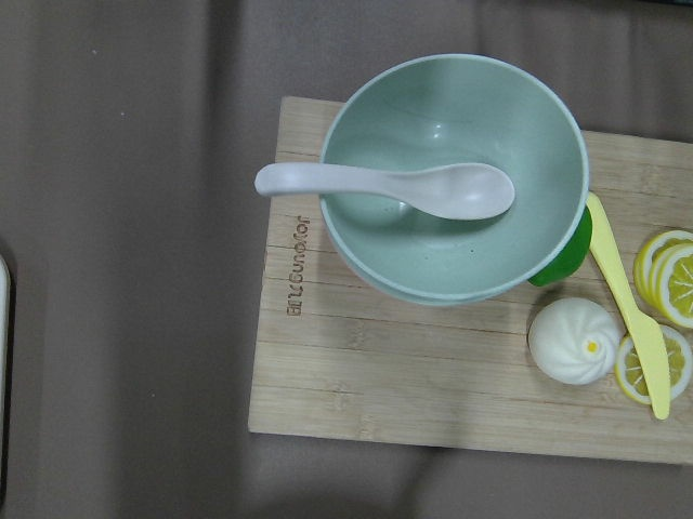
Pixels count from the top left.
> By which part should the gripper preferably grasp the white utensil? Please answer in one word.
Handle
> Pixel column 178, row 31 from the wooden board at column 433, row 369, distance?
30.6cm
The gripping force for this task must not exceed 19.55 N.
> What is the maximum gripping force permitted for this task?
19.55 N
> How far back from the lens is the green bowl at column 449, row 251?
29.6cm
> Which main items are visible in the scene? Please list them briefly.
Bowl, spoon, knife, lemon slices, white bun-like object, wooden board
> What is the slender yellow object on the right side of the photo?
It is a yellow knife.
